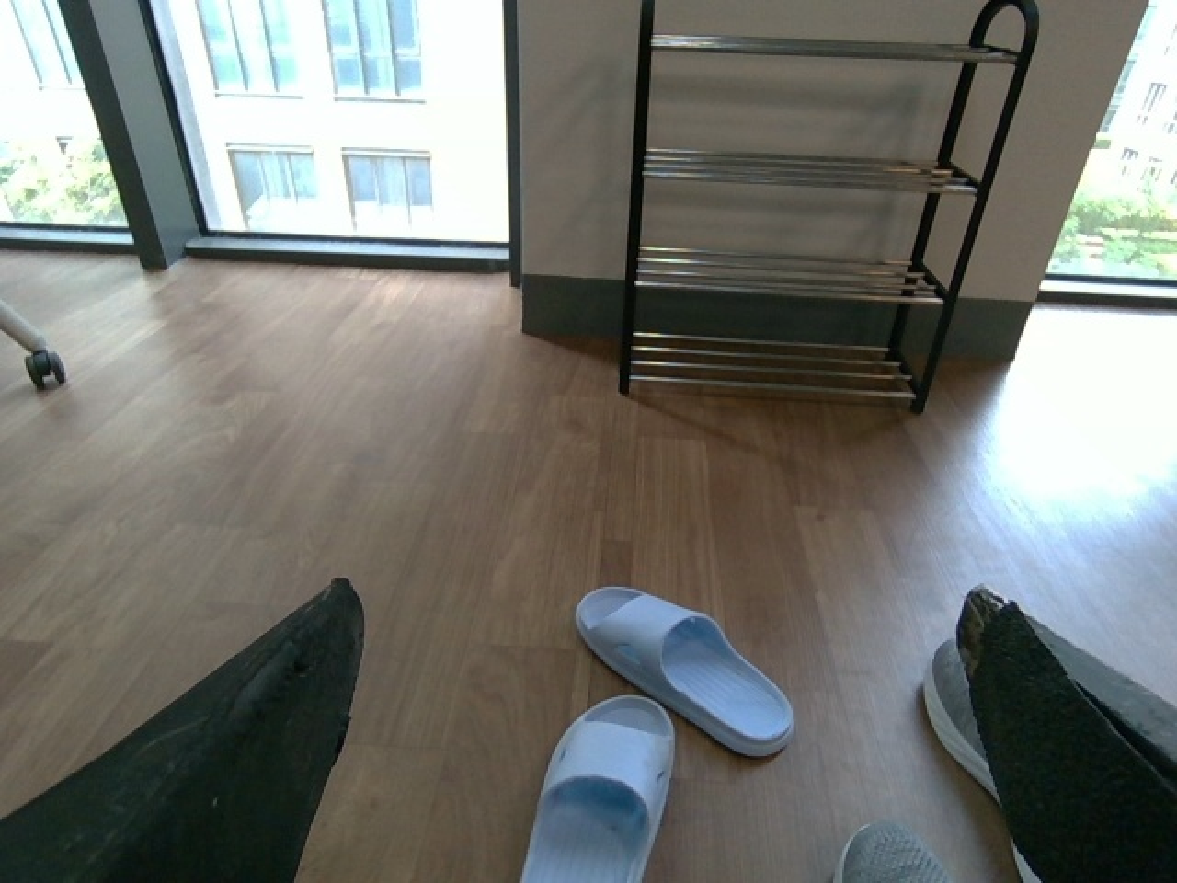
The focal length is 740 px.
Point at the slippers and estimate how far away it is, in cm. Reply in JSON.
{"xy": [600, 795], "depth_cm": 56.6}
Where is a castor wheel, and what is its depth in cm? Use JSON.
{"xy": [35, 365], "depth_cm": 123.6}
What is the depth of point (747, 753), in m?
0.632
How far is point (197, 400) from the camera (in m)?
1.183
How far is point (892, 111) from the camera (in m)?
1.113
